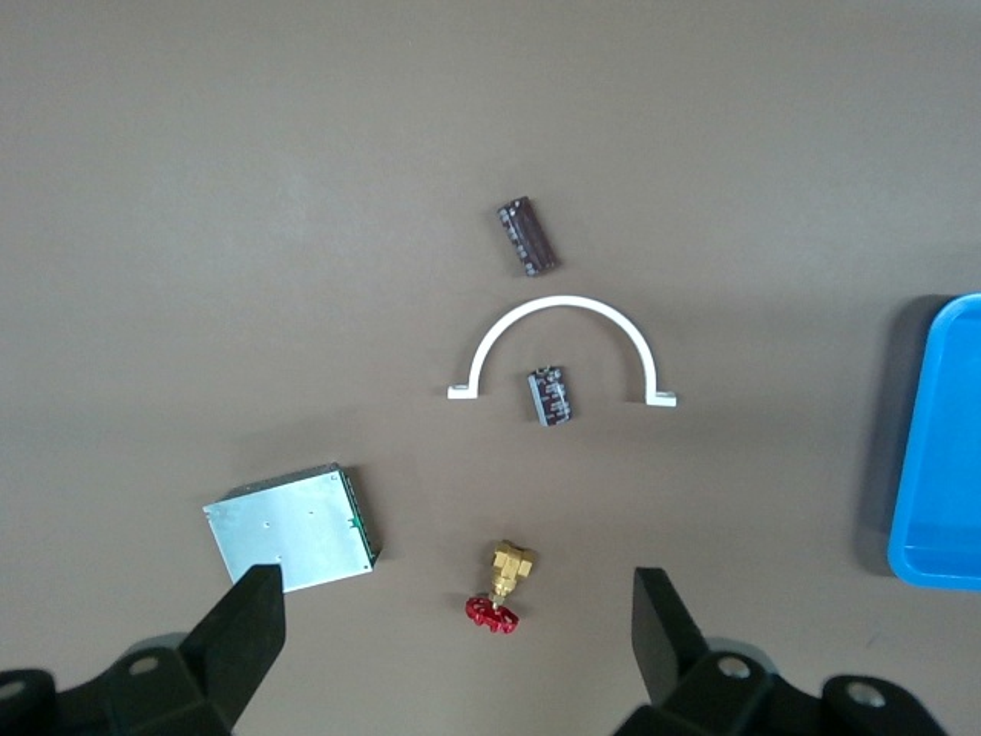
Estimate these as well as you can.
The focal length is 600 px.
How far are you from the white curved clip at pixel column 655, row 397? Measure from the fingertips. Right now, the white curved clip at pixel column 655, row 397 is 38.0 cm from the gripper tips.
